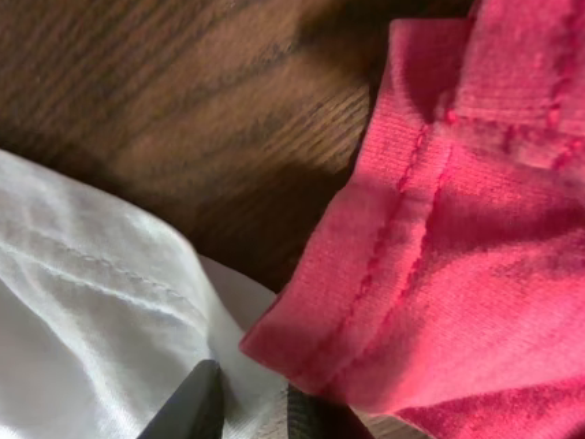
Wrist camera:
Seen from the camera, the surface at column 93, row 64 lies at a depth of 82mm.
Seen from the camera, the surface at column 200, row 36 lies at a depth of 77mm.
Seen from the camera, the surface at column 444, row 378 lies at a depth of 69mm.
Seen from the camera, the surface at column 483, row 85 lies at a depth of 51mm.
